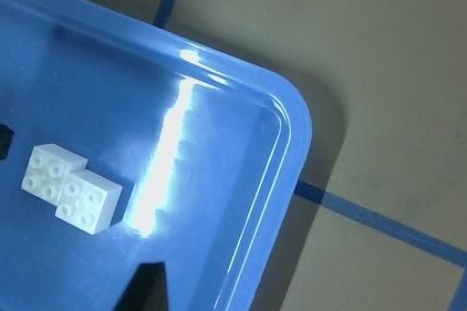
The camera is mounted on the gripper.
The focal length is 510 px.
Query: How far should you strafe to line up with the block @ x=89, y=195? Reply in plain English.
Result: Laterally, the block @ x=89, y=195 lies away from the gripper tips by 14.1 cm left.
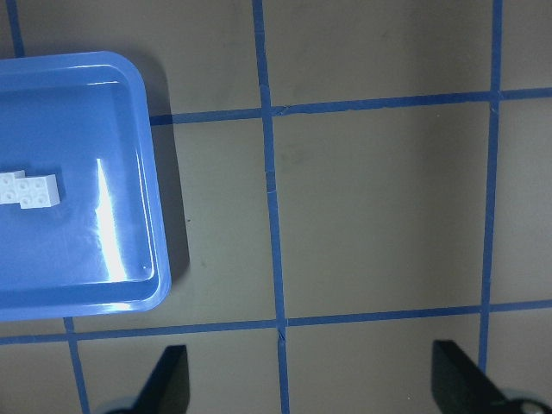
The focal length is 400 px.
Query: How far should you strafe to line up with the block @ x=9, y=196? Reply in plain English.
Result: Laterally, the block @ x=9, y=196 lies away from the gripper tips by 29.0 cm left.
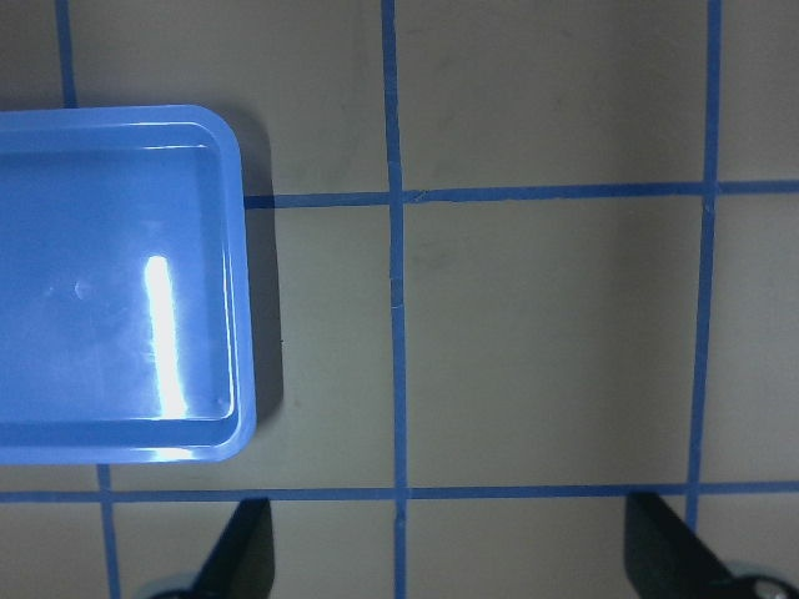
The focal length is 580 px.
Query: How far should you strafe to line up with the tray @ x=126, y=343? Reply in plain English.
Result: Laterally, the tray @ x=126, y=343 lies away from the gripper tips by 23.3 cm left.
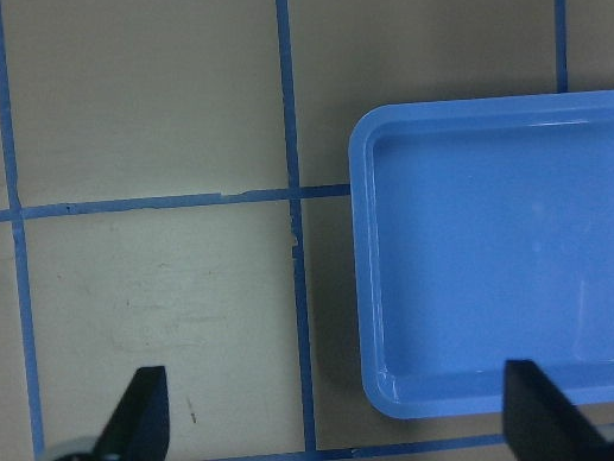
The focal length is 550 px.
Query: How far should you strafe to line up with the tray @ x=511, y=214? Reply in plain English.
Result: Laterally, the tray @ x=511, y=214 lies away from the gripper tips by 18.2 cm right.
